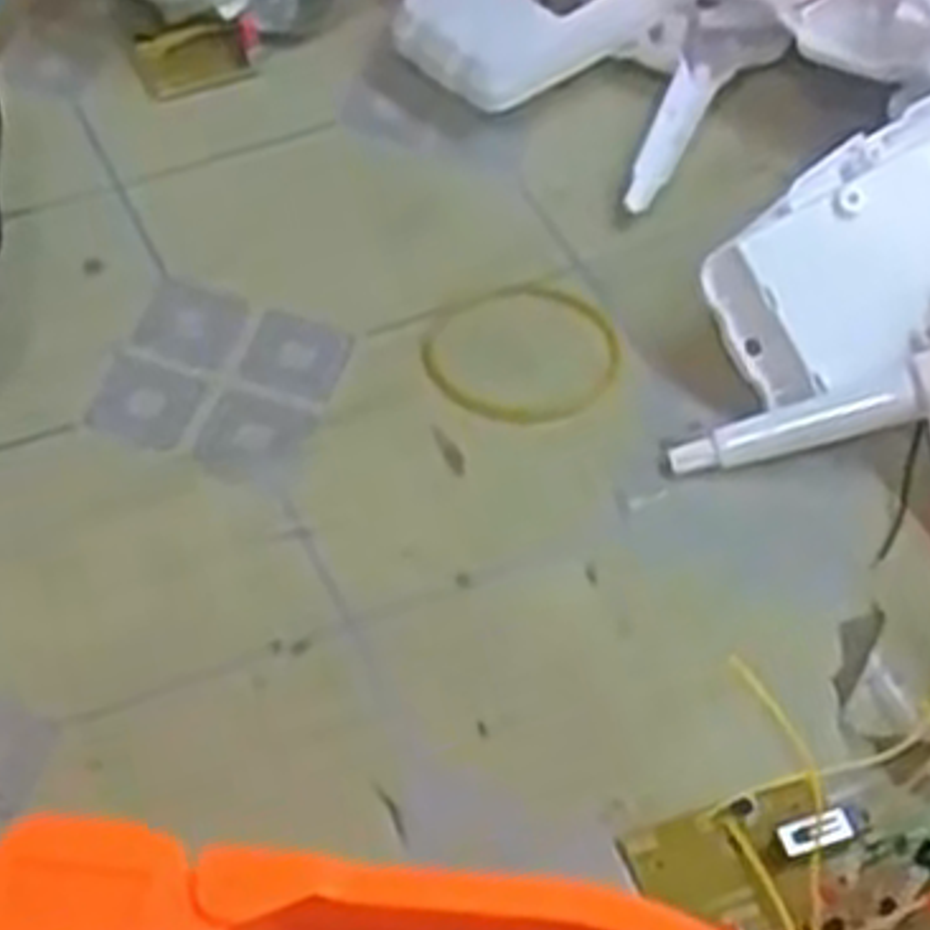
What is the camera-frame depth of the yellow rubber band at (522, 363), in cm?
44.0
